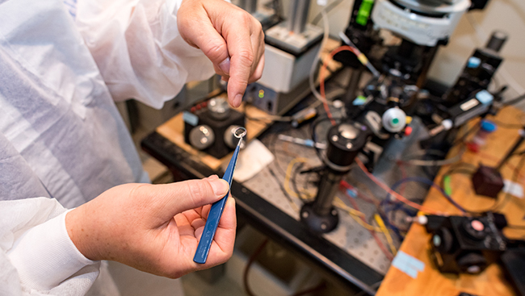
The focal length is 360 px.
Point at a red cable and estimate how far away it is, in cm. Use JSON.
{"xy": [395, 193], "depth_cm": 60.7}
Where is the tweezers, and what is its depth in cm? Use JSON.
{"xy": [217, 206], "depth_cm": 33.4}
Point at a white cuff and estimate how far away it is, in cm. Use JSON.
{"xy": [46, 255], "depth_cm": 30.1}
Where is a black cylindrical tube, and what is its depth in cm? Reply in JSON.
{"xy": [326, 192], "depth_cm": 51.8}
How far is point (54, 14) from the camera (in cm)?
37.2
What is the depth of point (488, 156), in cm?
68.1
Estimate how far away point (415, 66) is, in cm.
58.0
